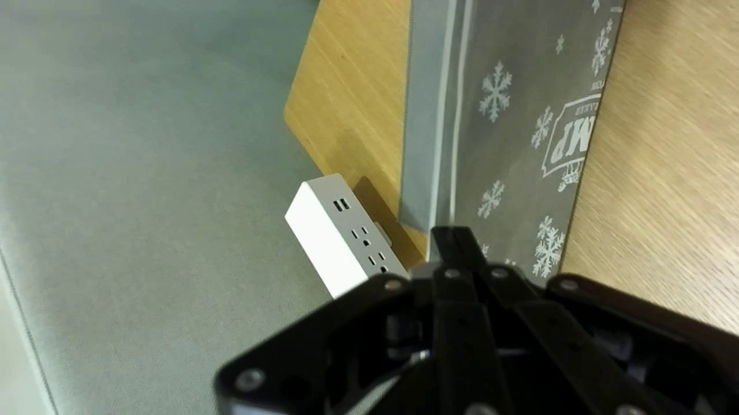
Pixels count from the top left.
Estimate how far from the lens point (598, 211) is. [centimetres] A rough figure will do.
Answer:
31 cm or so.
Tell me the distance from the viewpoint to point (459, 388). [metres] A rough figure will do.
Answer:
0.07 m or so.
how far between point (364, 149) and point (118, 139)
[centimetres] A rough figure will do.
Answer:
Roughly 36 cm in a straight line.
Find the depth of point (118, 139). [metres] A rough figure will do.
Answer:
It's about 0.59 m away.
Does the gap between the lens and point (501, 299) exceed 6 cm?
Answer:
Yep
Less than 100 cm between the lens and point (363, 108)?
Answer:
Yep
